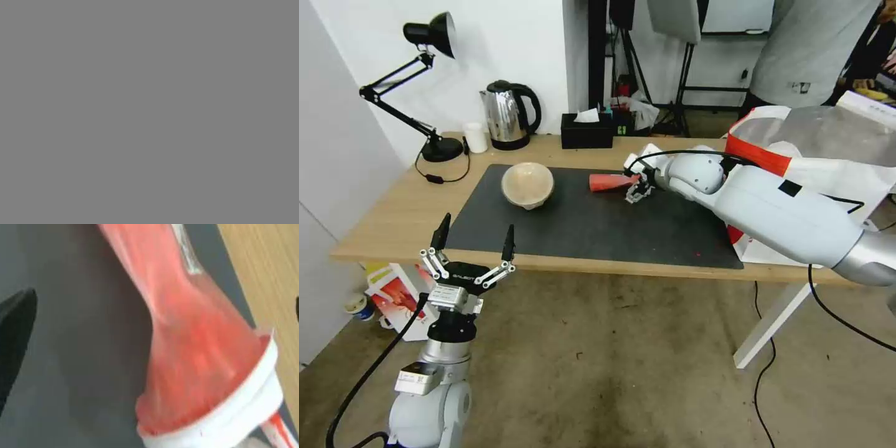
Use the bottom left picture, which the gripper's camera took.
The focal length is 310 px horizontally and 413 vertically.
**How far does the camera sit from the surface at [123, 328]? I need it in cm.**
21.6cm

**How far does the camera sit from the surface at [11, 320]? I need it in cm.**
10.2cm

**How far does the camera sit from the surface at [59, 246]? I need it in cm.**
19.6cm

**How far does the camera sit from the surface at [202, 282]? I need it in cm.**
16.0cm

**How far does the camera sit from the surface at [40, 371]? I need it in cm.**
18.0cm

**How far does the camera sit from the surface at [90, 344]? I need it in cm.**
20.0cm

